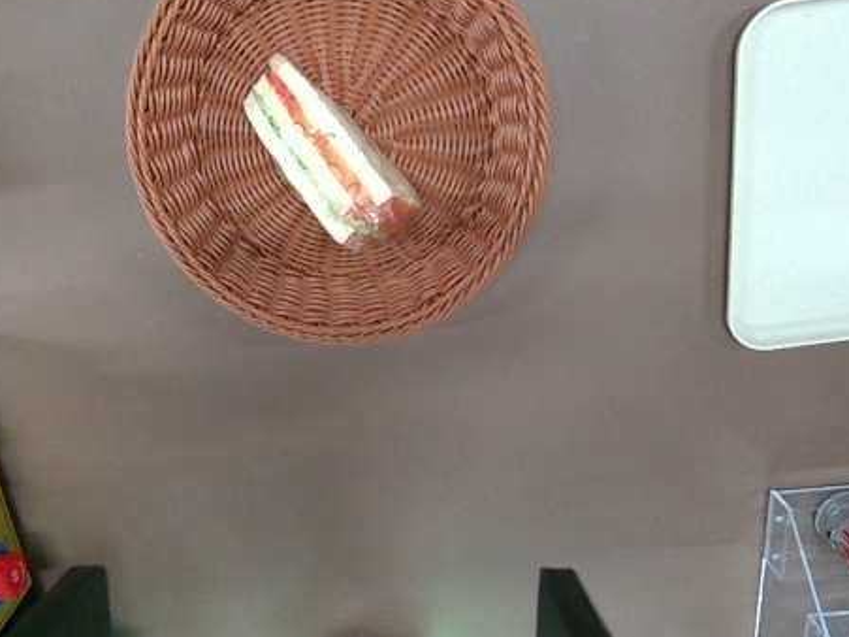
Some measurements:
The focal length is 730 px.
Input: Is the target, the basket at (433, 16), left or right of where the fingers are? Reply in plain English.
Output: Compared with the jaws, the basket at (433, 16) is off to the right.
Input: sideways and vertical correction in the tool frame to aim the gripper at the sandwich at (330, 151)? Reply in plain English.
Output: To line the gripper up with the sandwich at (330, 151) in its own frame, it should move 0.8 in to the left and 4.8 in up.
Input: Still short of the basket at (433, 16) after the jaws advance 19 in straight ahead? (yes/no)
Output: No
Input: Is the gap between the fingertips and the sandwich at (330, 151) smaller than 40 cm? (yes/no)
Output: Yes
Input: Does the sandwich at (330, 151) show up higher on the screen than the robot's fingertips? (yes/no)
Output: Yes.
